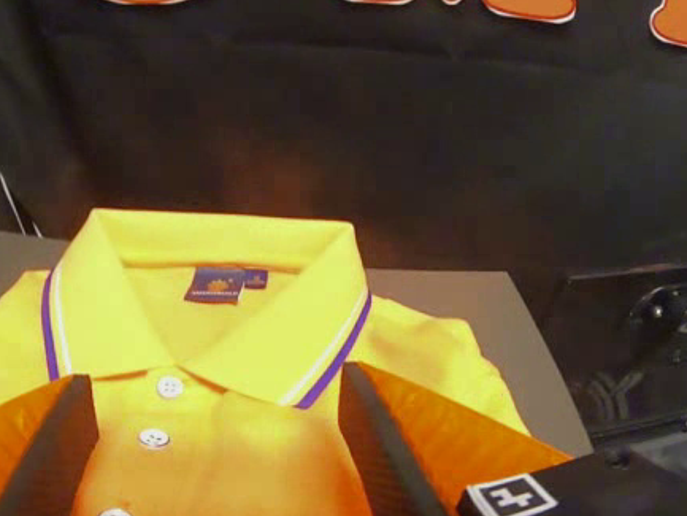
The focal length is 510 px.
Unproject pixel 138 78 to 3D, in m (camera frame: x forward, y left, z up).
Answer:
(0.674, 0.301, 0.305)

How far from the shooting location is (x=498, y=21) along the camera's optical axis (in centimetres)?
64.6

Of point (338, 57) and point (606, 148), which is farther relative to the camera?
point (606, 148)

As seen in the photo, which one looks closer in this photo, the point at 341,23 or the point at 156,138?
the point at 341,23

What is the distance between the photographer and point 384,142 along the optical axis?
2.459 ft

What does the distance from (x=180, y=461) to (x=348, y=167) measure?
669 millimetres

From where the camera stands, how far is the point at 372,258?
2.868 ft

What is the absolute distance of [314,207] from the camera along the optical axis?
81.5cm

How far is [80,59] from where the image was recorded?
25.62 inches

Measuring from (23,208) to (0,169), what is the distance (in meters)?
0.09

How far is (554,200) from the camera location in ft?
2.68

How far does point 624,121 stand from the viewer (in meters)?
0.74

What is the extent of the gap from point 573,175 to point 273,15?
1.855 feet

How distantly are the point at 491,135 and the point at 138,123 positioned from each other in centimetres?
55.2

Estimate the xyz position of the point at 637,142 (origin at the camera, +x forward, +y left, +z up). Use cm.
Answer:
(76.4, -52.9, 18.9)

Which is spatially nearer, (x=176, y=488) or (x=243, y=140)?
(x=176, y=488)

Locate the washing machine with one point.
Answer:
[683,375]

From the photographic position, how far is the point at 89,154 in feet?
2.53
